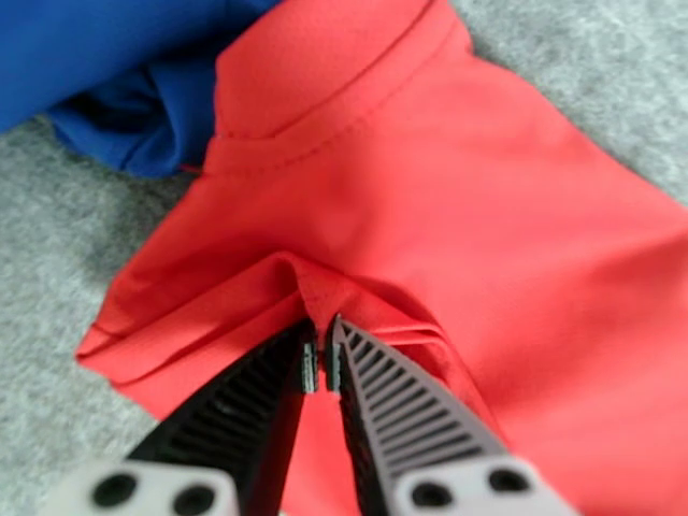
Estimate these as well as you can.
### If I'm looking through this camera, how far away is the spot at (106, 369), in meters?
It's roughly 0.13 m from the lens.

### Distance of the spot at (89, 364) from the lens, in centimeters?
About 13 cm from the camera.

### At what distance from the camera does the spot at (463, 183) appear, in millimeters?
Roughly 136 mm.

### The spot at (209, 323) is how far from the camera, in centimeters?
Roughly 13 cm from the viewpoint.

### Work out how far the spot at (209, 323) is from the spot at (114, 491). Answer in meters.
0.06 m

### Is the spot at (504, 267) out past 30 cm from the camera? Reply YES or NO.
NO

